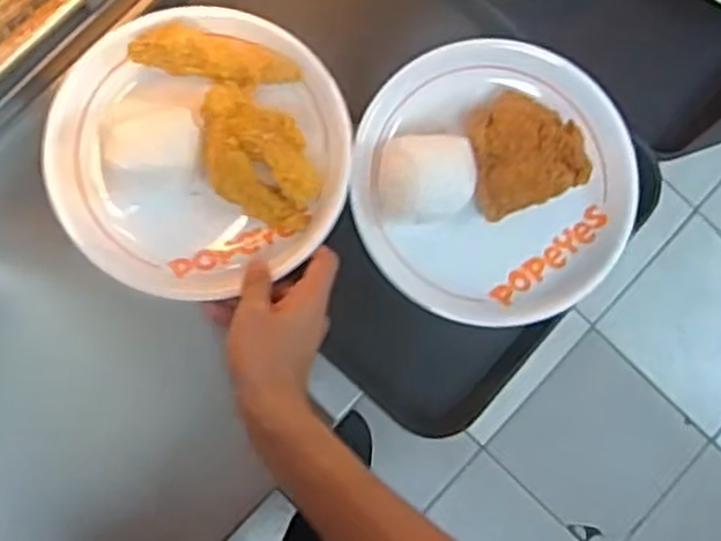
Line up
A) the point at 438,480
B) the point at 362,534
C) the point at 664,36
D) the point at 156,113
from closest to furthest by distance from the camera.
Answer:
1. the point at 362,534
2. the point at 156,113
3. the point at 664,36
4. the point at 438,480

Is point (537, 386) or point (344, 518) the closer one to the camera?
point (344, 518)

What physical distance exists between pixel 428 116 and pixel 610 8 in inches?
7.00

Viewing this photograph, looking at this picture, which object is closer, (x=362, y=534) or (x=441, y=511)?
(x=362, y=534)

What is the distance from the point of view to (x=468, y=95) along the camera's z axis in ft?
2.171

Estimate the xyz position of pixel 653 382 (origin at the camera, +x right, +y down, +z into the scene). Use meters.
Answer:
(0.526, 0.200, 1.500)

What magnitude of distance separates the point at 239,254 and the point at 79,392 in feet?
0.737

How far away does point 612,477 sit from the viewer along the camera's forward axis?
1.480 meters

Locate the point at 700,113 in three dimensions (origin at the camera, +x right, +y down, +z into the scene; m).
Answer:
(0.280, -0.129, 0.682)

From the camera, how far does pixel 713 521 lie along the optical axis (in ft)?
4.912

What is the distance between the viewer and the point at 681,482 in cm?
149.5

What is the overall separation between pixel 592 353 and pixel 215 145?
105.8 cm

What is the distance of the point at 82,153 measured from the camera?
0.619 meters

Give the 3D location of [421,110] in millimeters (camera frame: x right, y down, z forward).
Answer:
(48, -128, 659)

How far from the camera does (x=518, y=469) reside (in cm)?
145.2

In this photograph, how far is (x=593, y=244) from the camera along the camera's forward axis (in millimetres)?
656

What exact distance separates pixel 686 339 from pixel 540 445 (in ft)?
1.110

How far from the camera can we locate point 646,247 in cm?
149.8

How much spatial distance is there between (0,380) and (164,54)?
0.318 metres

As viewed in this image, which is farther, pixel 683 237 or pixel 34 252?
pixel 683 237

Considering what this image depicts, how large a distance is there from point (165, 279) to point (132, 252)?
33mm

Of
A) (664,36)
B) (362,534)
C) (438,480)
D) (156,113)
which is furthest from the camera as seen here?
(438,480)

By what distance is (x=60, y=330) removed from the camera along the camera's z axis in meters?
0.728
